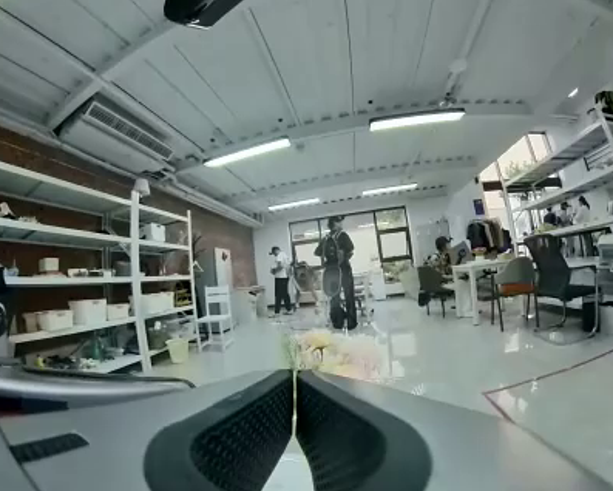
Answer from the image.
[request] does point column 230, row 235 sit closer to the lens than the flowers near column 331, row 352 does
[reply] no
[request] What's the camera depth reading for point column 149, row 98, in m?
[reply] 2.03 metres
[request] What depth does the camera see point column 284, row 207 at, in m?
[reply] 5.51 metres
